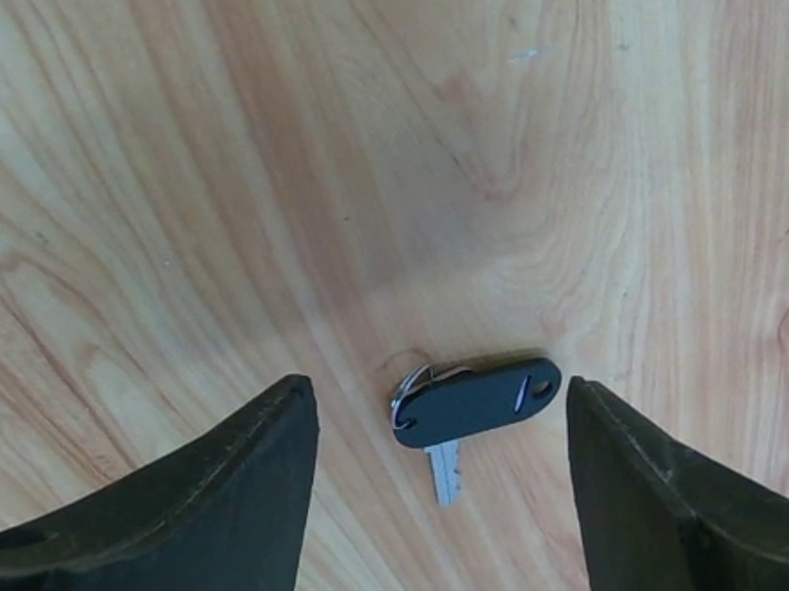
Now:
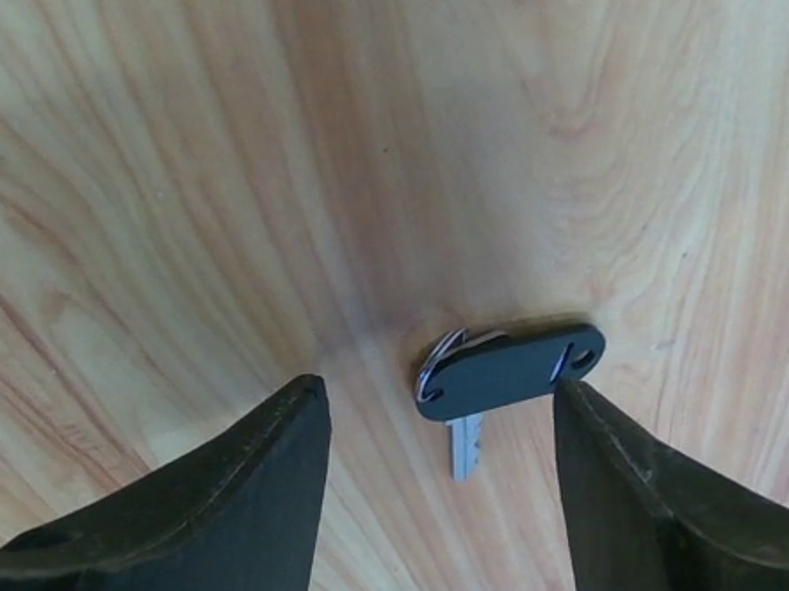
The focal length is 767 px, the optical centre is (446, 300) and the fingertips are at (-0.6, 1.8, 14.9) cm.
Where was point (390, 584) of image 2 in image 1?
out of view
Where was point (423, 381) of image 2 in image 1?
[395, 410]
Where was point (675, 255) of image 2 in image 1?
[617, 295]
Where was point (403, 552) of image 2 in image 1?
[401, 576]
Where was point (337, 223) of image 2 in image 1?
[311, 279]
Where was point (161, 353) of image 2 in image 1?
[173, 392]
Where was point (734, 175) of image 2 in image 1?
[659, 223]
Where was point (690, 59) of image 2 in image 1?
[599, 131]
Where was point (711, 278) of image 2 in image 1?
[655, 314]
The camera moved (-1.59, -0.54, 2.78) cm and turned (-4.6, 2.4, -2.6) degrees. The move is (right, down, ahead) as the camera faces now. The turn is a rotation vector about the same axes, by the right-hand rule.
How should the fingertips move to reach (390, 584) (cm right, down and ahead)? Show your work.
In image 1: out of view, so can't triangulate
Estimated depth ≈ 22.5 cm
Right of the camera = (x - centre x) · depth / focal length = (390 - 446) · 22.5 / 767 = -1.6 cm
Down from the camera = (y - centre y) · depth / focal length = (584 - 300) · 22.5 / 767 = 8.3 cm
From the fingertips = (right, down, depth) - fingertips = (-1.6, 8.3, 22.5) - (-0.6, 1.8, 14.9) = (-1.0, 6.5, 7.6) cm
Would closing now pinch that exact spot? no
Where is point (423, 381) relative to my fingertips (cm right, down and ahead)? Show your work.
In image 1: (395, 410)
Lens distortion: small
Corrected for the turn = (395, 410) rotated by (4.6, -2.4, 2.6) degrees = (360, 345)
Shift in x = 360 - 423 = -63 px
Pixels from centre = 360 - 446 = -86 px
Depth = (focal length · move right - pixels from centre · move ahead) / shift = (767 · (-1.59) - (-86) · 2.78) / (-63) = (-1219.53 - (-239.08)) / (-63) = -980.45 / (-63) = 15.6 cm
Right of the camera = (x - centre x) · depth / focal length = (423 - 446) · 15.6 / 767 = -0.5 cm
Down from the camera = (y - centre y) · depth / focal length = (381 - 300) · 15.6 / 767 = 1.6 cm
From the fingertips = (right, down, depth) - fingertips = (-0.5, 1.6, 15.6) - (-0.6, 1.8, 14.9) = (0.1, -0.2, 0.7) cm
Would closing now pinch that exact spot? maybe
